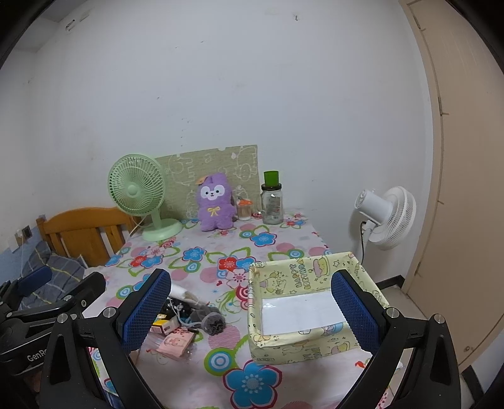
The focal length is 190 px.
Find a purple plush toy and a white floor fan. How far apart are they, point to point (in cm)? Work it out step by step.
Purple plush toy: at (216, 212), depth ~ 67.9 cm
White floor fan: at (391, 213), depth ~ 64.3 cm
Difference across the image ~ 69.4 cm
Depth difference = 67.9 - 64.3 = 3.6 cm
Straight-line distance = sqrt(difference across the image**2 + depth difference**2) = sqrt(69.4**2 + 3.6**2) = 69.5 cm
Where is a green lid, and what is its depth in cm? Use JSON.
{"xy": [272, 175], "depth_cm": 64.5}
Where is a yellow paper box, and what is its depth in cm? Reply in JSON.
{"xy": [307, 274], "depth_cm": 33.8}
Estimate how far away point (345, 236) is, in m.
0.904
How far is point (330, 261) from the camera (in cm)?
33.3
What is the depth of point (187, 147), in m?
0.713
